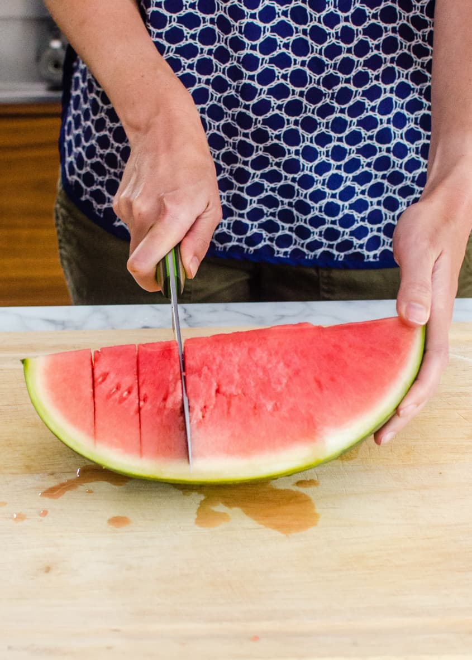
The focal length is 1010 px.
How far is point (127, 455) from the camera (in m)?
0.67
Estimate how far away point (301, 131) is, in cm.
87.7
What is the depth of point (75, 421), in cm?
68.4
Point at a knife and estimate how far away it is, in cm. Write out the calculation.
Location: (172, 291)
Opposite edges: (170, 251), (190, 465)
Size in the image = sqrt((190 - 170)^2 + (465 - 251)^2) = 215 px
Actual size ≈ 15.1 cm
Distance from the camera = focal length * actual size / size in the image = 1010 * 15.1 / 215 = 70.9 cm
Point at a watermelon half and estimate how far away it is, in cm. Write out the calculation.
Location: (228, 399)
Opposite edges: (39, 415), (413, 379)
Size in the image = sqrt((413 - 39)^2 + (415 - 379)^2) = 376 px
Actual size ≈ 25.8 cm
Distance from the camera = focal length * actual size / size in the image = 1010 * 25.8 / 376 = 69.3 cm
